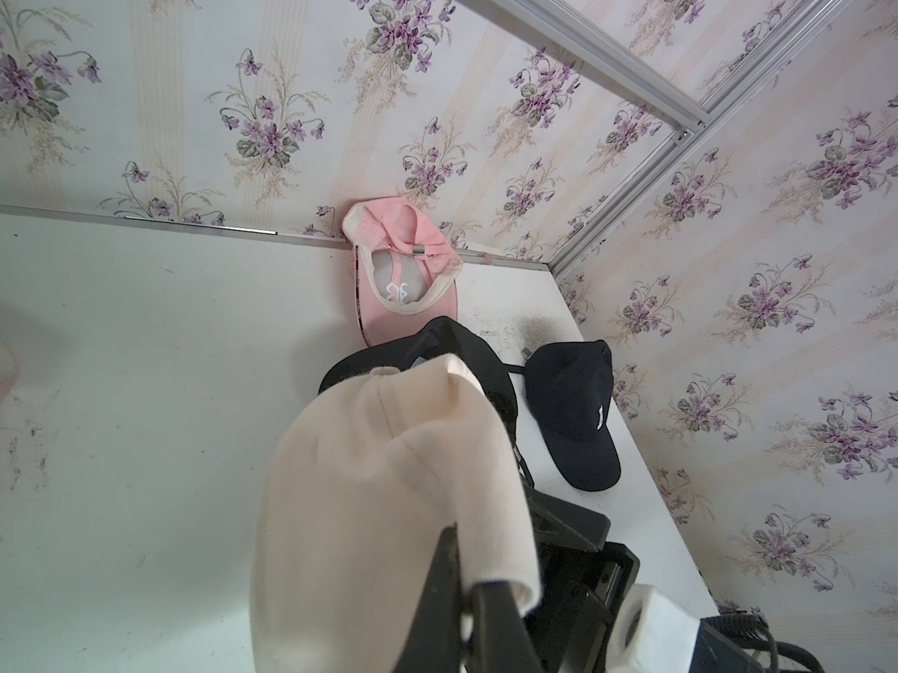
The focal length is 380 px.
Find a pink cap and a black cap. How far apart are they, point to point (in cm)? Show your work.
Pink cap: pixel (409, 264), depth ≈ 64.0 cm
Black cap: pixel (570, 370), depth ≈ 60.3 cm
Gap in the image plane ≈ 31.0 cm
Depth gap = 64.0 - 60.3 = 3.7 cm
Total distance = √(gap in the image plane² + depth gap²) = √(31.0² + 3.7²) = 31.2 cm
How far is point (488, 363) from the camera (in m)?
0.499
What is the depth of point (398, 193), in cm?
62.5
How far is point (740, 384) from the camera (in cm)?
68.1
